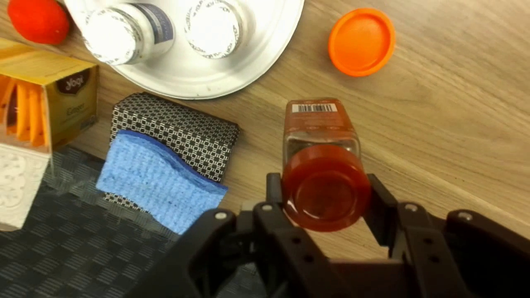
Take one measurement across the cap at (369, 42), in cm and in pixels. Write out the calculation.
Physical span ≈ 5.1 cm
Edge pixels: (328, 42), (394, 42)
Span in the image = 394 - 328 = 66 px
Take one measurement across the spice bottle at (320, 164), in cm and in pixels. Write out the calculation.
Physical span ≈ 3.8 cm
Edge pixels: (284, 167), (360, 162)
Span in the image = √((360 - 284)² + (167 - 162)²) = 76 px
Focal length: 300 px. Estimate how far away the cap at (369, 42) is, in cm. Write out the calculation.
Depth = focal length × physical span / span in the image = 300 × 5.1 / 66 = 23.2 cm
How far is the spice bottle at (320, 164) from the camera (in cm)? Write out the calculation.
Depth = focal length × physical span / span in the image = 300 × 3.8 / 76 = 15.0 cm
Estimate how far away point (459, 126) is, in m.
0.322
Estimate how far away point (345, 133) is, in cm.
16.8
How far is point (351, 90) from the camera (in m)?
0.313
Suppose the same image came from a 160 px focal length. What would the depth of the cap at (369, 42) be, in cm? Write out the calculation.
Depth = focal length × physical span / span in the image = 160 × 5.1 / 66 = 12.4 cm
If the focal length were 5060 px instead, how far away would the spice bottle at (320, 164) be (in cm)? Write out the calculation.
Depth = focal length × physical span / span in the image = 5060 × 3.8 / 76 = 253.0 cm
